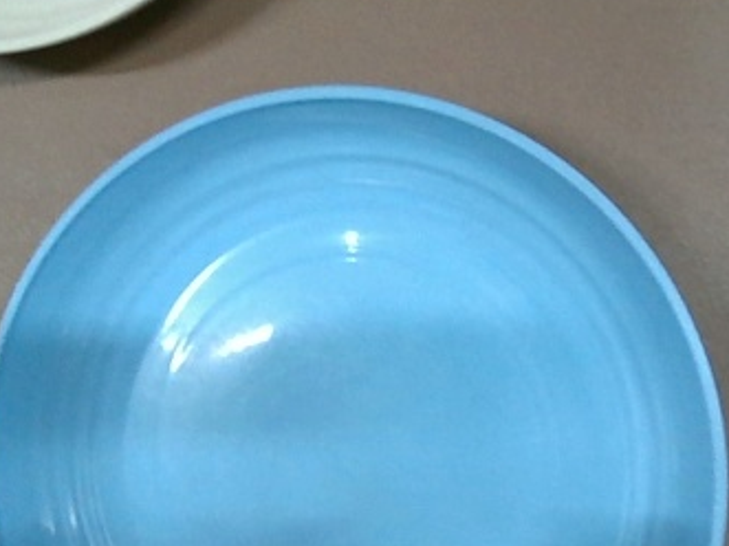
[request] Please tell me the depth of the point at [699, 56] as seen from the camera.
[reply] about 22.8 cm
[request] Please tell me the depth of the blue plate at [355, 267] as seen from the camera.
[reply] about 24.2 cm
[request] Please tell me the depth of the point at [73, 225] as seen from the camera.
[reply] about 24.3 cm
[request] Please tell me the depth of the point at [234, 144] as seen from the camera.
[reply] about 23.7 cm
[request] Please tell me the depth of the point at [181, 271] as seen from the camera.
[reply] about 25.2 cm
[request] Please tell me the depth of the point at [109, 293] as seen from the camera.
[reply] about 25.2 cm
